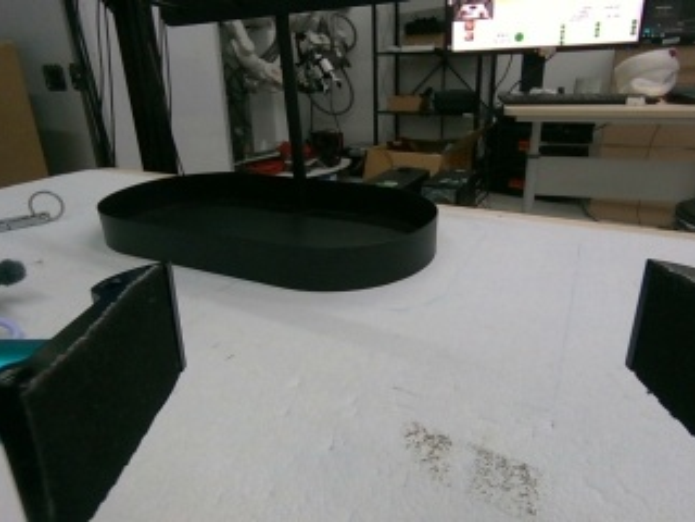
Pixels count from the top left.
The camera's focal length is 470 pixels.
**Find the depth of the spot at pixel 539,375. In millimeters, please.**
It's about 214 millimeters away.

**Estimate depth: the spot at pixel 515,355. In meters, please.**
About 0.228 meters from the camera.

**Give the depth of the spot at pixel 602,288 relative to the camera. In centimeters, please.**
That's 29.0 centimeters.

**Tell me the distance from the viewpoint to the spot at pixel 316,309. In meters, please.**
Maybe 0.277 meters.

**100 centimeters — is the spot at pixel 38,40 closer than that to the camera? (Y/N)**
N.

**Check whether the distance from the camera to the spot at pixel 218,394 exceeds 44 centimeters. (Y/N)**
N.

